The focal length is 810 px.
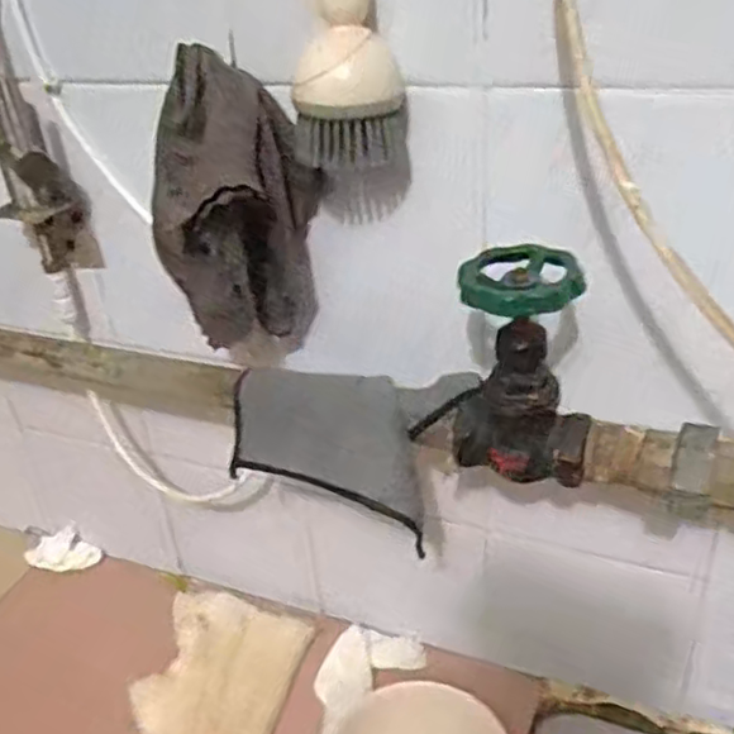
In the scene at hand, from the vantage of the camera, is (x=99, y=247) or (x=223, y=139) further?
(x=99, y=247)

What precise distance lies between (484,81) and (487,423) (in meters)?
0.180

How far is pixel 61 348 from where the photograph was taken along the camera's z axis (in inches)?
22.92

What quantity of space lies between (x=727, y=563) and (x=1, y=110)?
0.558m

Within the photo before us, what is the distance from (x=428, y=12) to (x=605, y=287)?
17.8 cm

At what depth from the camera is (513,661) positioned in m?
0.642

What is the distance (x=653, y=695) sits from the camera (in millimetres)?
596

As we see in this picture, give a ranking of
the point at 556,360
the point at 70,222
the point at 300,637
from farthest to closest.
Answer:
1. the point at 300,637
2. the point at 70,222
3. the point at 556,360

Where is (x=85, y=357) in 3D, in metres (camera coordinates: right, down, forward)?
(-0.198, -0.007, 0.568)

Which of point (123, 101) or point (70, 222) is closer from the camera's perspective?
point (123, 101)

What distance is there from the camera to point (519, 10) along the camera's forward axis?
1.343ft

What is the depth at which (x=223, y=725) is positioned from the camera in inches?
24.95

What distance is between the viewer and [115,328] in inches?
25.84

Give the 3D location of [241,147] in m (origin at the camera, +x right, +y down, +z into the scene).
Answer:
(-0.070, -0.121, 0.449)

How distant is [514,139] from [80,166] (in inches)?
12.05

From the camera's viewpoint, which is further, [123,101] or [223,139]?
[123,101]

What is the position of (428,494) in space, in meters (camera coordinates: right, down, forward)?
(0.046, 0.095, 0.603)

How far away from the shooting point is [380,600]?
0.685 metres

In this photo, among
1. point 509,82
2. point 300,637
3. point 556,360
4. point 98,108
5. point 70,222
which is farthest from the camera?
point 300,637

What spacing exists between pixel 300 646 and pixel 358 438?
29.6 centimetres

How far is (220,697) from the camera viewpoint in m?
0.654

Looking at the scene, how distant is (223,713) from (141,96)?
18.51 inches

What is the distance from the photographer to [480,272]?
1.313 ft
